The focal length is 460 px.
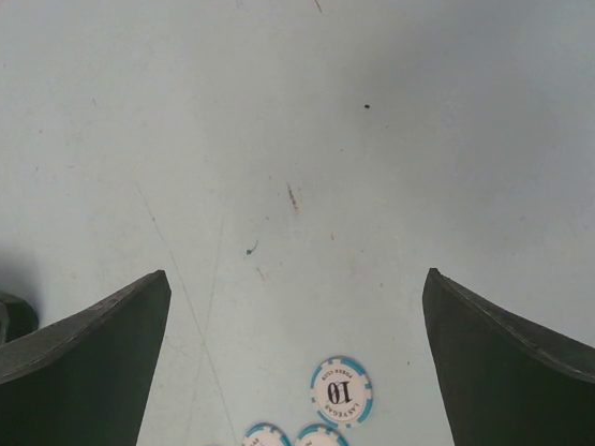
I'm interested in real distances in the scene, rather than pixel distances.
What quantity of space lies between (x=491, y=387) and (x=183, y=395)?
0.942ft

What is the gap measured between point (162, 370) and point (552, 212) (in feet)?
0.94

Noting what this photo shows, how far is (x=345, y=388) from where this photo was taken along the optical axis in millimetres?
272

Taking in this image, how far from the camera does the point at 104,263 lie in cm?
40.4

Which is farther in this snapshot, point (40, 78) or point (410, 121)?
point (40, 78)

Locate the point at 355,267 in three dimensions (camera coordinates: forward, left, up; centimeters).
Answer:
(28.1, -3.5, -2.7)

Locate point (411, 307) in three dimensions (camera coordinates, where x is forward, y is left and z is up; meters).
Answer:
(0.260, -0.064, -0.048)

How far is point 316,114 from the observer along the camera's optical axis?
310 millimetres

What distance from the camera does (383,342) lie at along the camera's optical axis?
0.27 meters

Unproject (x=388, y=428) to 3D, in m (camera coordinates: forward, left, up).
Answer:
(0.258, -0.052, -0.116)

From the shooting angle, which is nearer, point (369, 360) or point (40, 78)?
point (369, 360)

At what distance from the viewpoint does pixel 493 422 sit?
0.315ft

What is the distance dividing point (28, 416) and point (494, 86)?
258 millimetres

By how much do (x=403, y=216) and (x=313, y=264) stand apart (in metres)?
0.07

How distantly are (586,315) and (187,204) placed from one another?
27.2 centimetres

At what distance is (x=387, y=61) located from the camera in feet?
0.95

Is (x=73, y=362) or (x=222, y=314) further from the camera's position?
(x=222, y=314)

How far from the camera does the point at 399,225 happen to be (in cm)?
27.0

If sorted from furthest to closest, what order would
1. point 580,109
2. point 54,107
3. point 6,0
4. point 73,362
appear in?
point 6,0 > point 54,107 > point 580,109 > point 73,362

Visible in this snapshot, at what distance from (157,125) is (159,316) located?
28.4cm

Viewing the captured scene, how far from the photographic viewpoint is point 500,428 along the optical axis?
9.3 centimetres

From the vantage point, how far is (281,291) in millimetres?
306

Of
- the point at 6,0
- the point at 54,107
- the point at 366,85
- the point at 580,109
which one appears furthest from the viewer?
the point at 6,0
